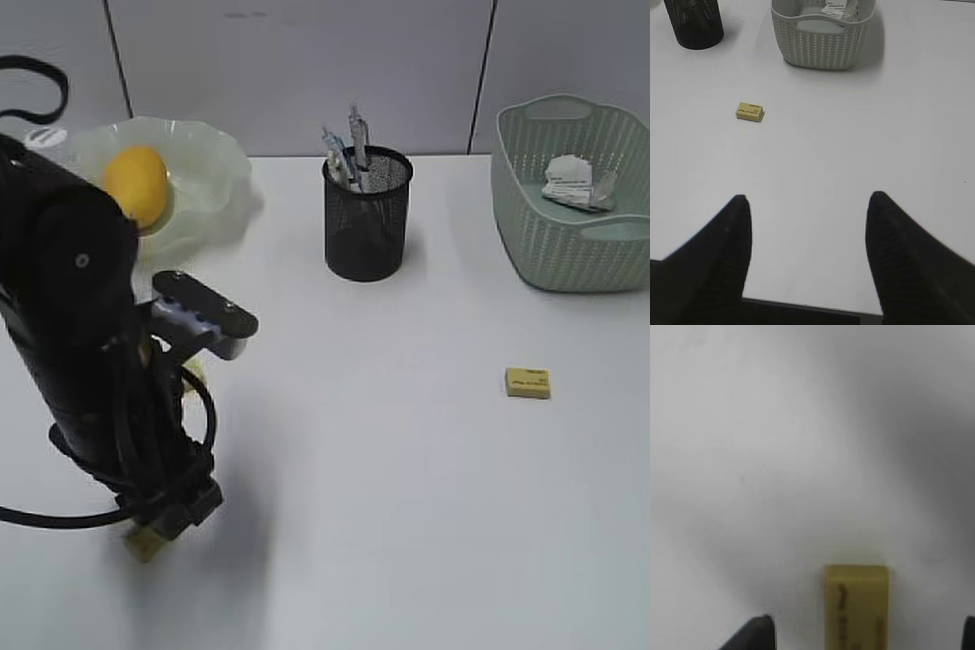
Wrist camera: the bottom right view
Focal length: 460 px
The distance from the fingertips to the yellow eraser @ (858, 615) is 3.0 cm.
